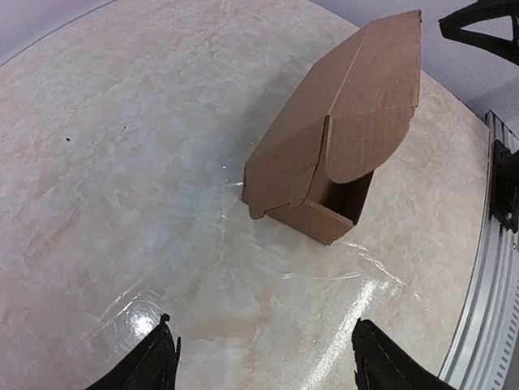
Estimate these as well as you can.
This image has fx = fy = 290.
(1) From the jaws, how far left or right is the cardboard at pixel column 343, row 122?
A. 4.2 cm to the left
B. 4.2 cm to the right
Solution: B.
(2) Point the gripper at the cardboard at pixel column 343, row 122: going by the camera picture, up or down?
A. up
B. down
Solution: A.
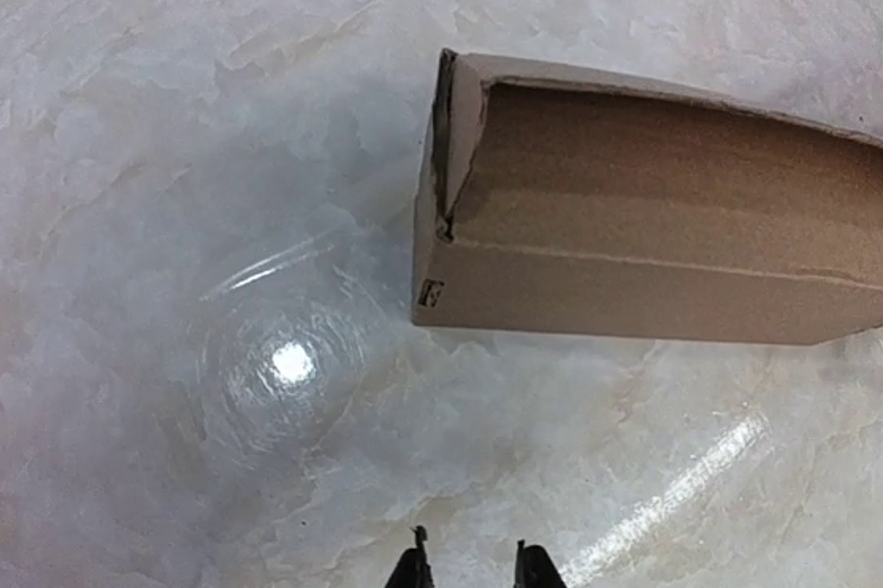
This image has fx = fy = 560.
(3) From the jaws, how far left or right is the cardboard at pixel column 595, row 202?
A. 2.7 cm to the left
B. 2.7 cm to the right
Solution: B.
(4) Point the gripper at the cardboard at pixel column 595, row 202: going by the camera picture, up or down?
A. up
B. down
Solution: A.
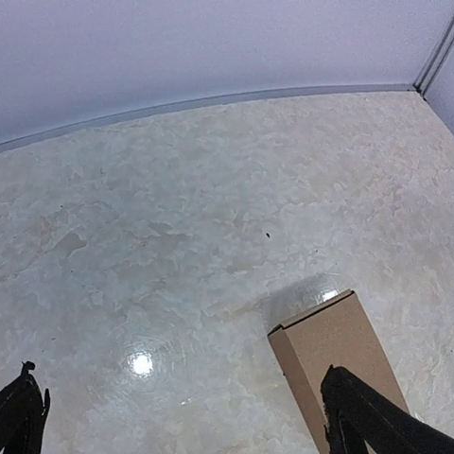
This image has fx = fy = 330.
(5) From the jaws, how far left or right is the box at pixel column 333, row 333?
A. 15.0 cm to the right
B. 15.0 cm to the left
Solution: A.
